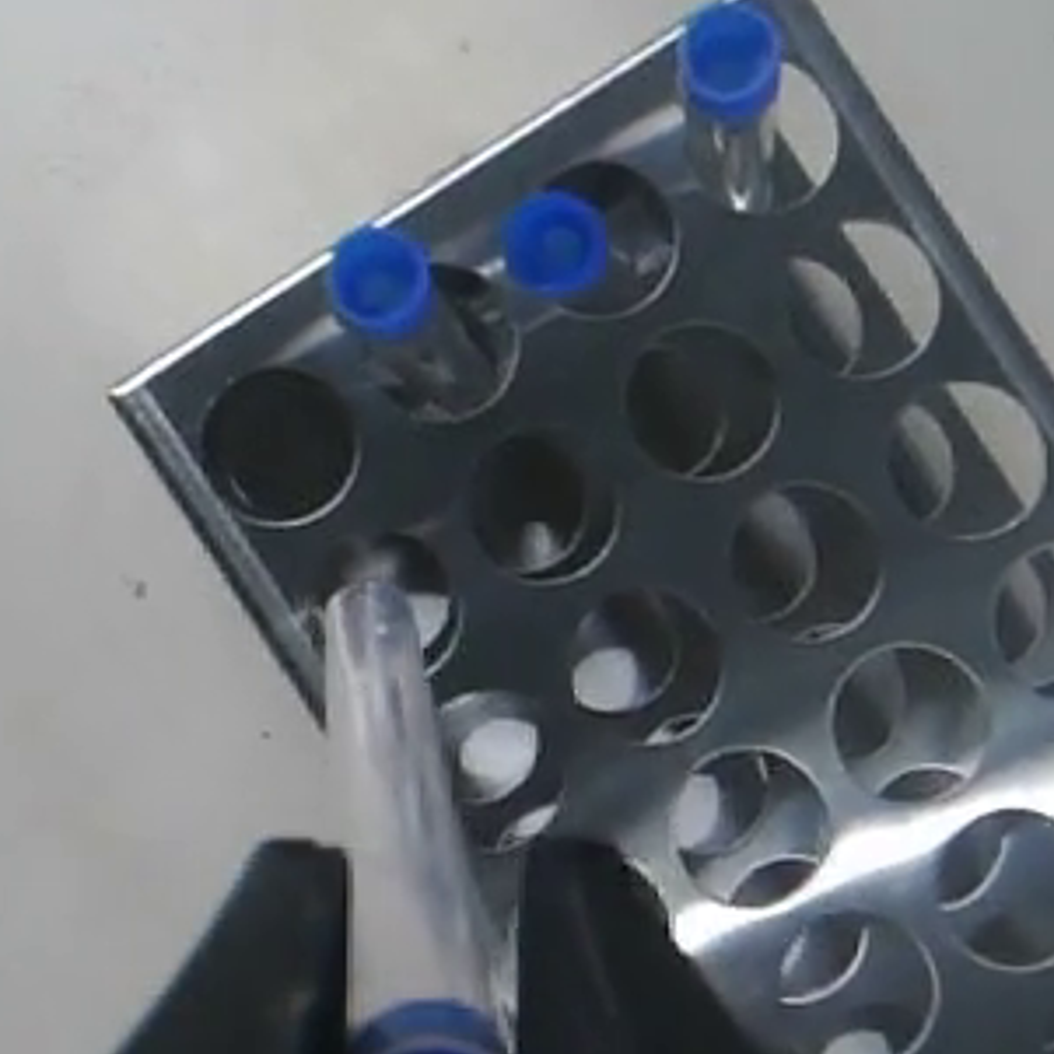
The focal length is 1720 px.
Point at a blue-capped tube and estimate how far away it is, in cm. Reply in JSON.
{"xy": [726, 50], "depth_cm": 20.1}
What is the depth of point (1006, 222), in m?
0.324
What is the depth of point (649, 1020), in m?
0.091
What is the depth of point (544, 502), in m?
0.236
